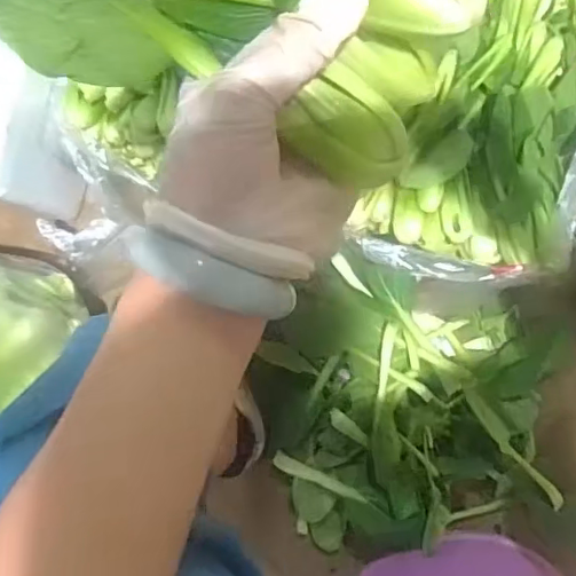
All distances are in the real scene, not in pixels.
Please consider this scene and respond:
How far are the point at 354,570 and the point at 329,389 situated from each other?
0.649 ft

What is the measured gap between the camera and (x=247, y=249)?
0.23 meters

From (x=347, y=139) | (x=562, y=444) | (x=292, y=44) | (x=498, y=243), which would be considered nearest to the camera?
(x=292, y=44)

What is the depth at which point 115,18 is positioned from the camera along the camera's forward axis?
0.806ft

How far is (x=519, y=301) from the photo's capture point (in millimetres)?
724

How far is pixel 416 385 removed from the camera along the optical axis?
695mm

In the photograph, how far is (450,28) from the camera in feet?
0.72

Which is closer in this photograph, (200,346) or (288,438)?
(200,346)

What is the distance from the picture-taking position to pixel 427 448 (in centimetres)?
70.6

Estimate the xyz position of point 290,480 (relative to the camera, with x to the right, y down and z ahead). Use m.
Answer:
(0.004, 0.211, 0.732)

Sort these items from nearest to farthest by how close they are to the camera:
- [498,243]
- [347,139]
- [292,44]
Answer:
[292,44]
[347,139]
[498,243]

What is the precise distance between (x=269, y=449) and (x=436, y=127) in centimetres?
39.0

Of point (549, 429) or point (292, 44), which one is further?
point (549, 429)

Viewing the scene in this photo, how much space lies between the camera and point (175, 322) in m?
0.23

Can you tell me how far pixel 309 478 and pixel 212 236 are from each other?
1.824 ft

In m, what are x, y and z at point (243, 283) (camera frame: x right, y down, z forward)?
(-0.016, -0.002, 0.237)

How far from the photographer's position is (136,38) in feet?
0.81

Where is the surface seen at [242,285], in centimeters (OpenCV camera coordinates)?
(-1.6, -0.1, 23.7)

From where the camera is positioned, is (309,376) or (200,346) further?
(309,376)

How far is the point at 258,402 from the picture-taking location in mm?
729

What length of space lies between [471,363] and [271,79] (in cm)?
56.2

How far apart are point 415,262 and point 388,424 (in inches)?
7.59

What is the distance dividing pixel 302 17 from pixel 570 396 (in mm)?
632
